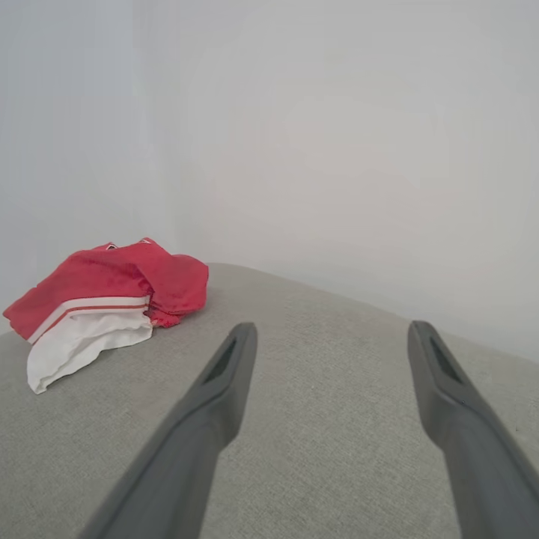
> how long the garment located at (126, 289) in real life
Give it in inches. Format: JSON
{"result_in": 8.0}
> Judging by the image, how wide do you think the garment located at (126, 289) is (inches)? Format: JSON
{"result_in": 4.5}
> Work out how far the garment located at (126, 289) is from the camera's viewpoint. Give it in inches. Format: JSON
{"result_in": 16.4}
